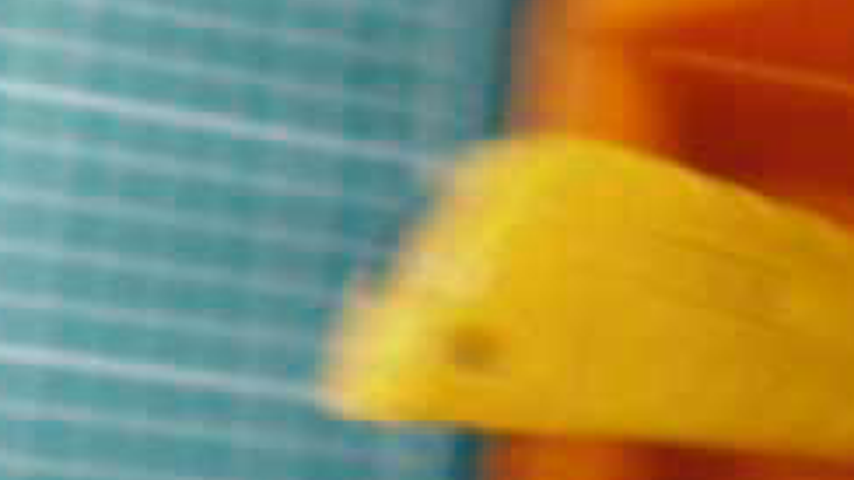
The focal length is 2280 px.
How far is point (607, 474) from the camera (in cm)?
27.1
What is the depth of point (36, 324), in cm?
40.7
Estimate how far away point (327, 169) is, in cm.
42.7
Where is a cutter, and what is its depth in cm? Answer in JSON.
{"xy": [635, 303], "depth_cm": 25.6}
